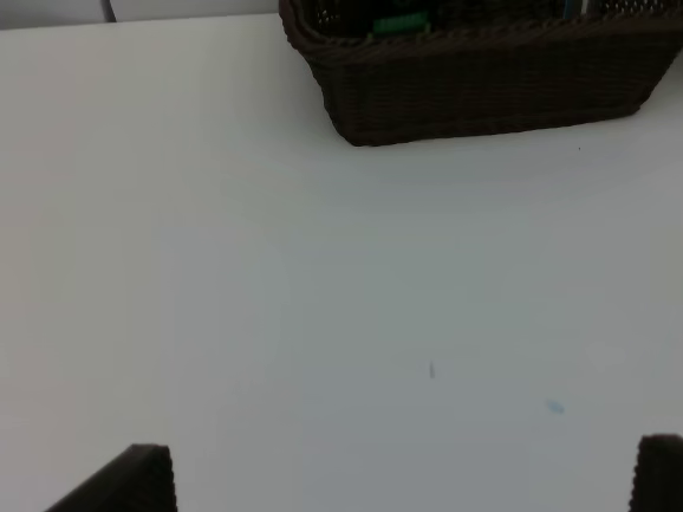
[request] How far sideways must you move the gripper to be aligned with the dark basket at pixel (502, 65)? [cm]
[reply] Right by 7.8 cm.
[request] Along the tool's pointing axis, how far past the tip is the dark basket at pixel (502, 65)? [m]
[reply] 0.398 m.
